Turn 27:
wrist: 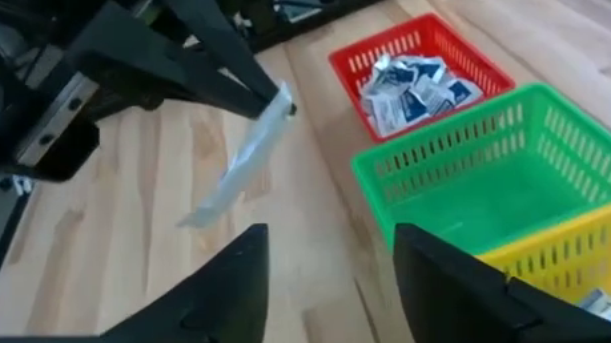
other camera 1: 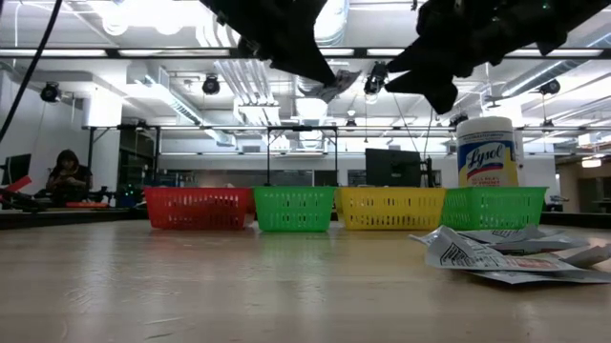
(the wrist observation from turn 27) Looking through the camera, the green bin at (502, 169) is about 339 mm away.
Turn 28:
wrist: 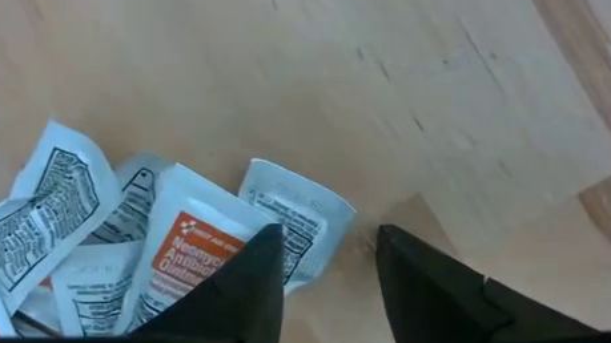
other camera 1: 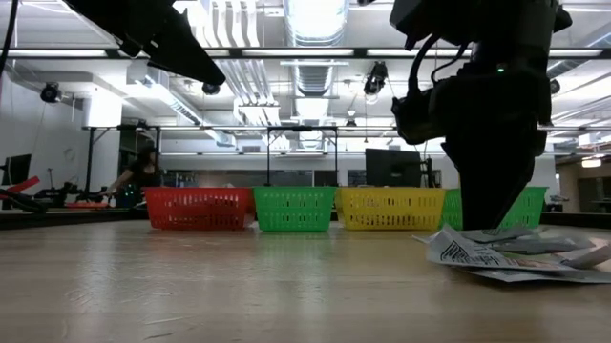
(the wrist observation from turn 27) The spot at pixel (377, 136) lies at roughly 329 mm from the camera.
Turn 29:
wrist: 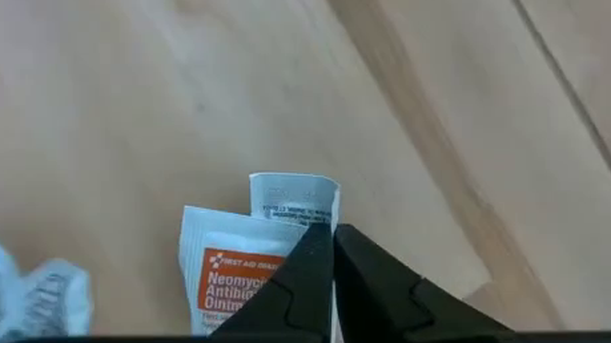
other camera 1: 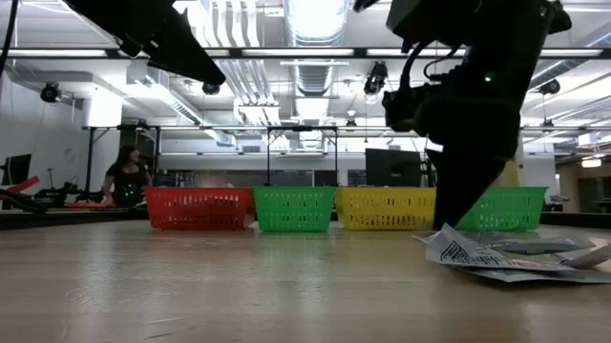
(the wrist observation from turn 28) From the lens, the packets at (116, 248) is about 99 mm away.
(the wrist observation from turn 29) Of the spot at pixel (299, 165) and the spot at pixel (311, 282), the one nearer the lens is the spot at pixel (311, 282).
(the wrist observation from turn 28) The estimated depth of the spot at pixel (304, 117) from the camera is 104 mm.
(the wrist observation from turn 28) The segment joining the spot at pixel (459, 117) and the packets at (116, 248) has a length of 85 mm.
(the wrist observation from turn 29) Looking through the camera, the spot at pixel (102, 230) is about 116 mm away.
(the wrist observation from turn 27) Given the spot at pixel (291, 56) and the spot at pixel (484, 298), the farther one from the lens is the spot at pixel (291, 56).
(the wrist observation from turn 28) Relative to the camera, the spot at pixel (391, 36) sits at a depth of 99 mm.
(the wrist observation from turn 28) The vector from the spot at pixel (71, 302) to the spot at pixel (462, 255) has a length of 97 mm.
